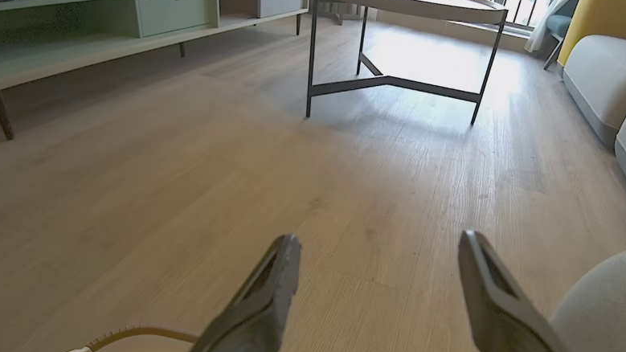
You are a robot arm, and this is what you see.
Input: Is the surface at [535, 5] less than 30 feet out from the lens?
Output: Yes
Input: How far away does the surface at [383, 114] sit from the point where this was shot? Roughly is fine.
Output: 5 feet
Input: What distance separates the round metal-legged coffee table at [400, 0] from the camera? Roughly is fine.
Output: 4 feet
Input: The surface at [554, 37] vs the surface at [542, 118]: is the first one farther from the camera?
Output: Yes
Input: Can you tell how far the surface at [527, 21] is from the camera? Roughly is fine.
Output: 12 feet
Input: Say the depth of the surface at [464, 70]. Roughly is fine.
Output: 8 feet
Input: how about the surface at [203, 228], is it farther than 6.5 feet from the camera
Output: No
